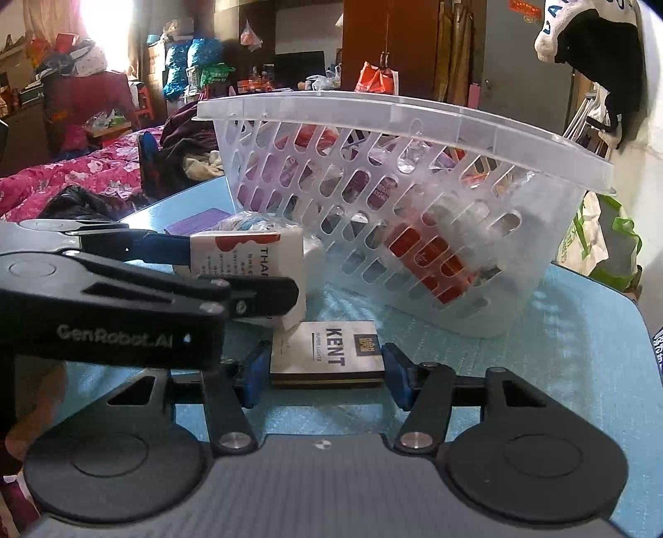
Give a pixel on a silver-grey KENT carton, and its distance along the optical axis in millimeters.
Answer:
(327, 352), 144 millimeters

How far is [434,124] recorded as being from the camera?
0.381 ft

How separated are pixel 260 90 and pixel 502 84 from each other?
2.22m

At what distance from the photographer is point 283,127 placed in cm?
16.8

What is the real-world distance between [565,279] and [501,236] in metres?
0.18

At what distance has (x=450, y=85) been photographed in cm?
203.4

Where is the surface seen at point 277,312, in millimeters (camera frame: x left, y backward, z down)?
(23, -141, 17)

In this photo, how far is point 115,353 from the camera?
0.215 feet

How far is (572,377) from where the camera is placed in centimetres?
14.9

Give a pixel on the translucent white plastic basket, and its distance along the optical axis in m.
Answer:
(414,137), 0.125 m

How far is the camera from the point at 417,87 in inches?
77.13

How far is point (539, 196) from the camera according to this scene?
115mm

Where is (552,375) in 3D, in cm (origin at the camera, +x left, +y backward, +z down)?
(-14.5, -15.2, 6.4)

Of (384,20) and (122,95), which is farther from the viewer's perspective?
(122,95)

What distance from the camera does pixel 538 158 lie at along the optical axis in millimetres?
99

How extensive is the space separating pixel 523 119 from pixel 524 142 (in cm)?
263.6

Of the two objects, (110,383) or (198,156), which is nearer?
(110,383)

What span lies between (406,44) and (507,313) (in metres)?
2.44

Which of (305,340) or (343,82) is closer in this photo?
(305,340)
